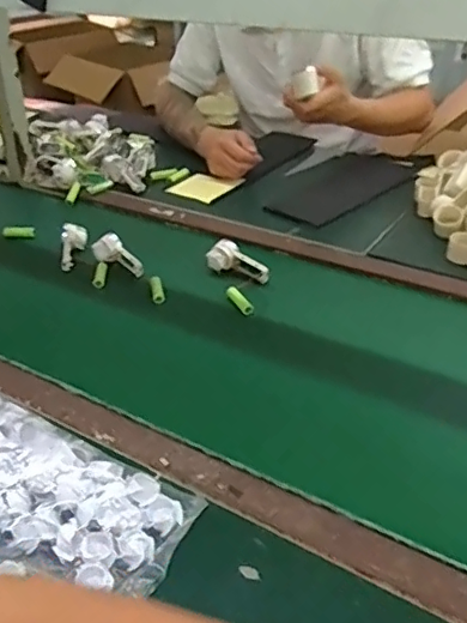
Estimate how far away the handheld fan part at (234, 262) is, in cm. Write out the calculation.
Opposite edges: (205, 254), (269, 270)
Physical size ≈ 9.2 cm
Size in pixels = √((269 − 205)² + (270 − 254)²) = 66 px
Focal length ≈ 670 px
Depth = focal length × physical size ÷ size in pixels = 670 × 9.2 ÷ 66 = 93.4 cm
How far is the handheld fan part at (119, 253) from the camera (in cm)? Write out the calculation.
Opposite edges: (102, 236), (140, 278)
Physical size ≈ 8.2 cm
Size in pixels = √((140 − 102)² + (278 − 236)²) = 57 px
Depth = focal length × physical size ÷ size in pixels = 670 × 8.2 ÷ 57 = 96.4 cm
